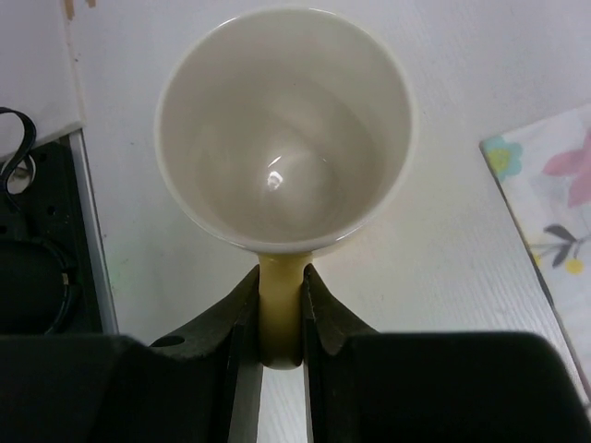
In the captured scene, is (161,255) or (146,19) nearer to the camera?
(161,255)

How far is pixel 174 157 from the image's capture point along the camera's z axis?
4.74 inches

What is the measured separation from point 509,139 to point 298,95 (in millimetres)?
117

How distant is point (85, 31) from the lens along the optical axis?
0.882 feet

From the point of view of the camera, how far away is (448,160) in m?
0.193

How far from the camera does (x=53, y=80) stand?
10.19 inches

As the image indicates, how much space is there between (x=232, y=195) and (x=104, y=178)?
0.134 m

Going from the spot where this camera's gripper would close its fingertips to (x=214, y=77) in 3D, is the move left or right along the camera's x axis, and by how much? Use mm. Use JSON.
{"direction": "left", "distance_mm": 25}

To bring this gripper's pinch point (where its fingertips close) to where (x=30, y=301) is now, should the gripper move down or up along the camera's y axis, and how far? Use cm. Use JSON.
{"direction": "down", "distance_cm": 2.4}

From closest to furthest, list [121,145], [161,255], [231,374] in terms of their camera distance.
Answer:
[231,374], [161,255], [121,145]

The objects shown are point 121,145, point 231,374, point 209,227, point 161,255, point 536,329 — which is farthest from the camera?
point 121,145

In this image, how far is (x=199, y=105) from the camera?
0.131 metres

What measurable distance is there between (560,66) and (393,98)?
130mm

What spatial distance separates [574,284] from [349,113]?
0.443ft

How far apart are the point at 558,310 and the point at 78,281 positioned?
262 mm

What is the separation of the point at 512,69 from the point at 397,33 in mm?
66

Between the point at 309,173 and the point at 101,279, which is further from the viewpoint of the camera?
the point at 101,279

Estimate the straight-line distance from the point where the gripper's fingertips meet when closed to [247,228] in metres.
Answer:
0.026

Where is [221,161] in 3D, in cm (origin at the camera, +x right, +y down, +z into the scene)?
(-3.1, -2.6, 14.8)

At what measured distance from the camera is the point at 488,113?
0.192m

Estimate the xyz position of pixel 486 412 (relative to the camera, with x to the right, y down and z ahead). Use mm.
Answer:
(16, 15, 30)

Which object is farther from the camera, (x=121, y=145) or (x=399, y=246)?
(x=121, y=145)

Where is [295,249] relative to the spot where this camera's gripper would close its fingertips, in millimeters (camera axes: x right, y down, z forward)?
(5, -12, -42)

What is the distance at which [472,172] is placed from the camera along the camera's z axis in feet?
0.622

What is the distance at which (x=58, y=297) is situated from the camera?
21.2 centimetres

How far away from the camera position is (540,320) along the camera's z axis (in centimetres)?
17.2

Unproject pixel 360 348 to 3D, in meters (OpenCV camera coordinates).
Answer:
(0.006, 0.011, 0.033)
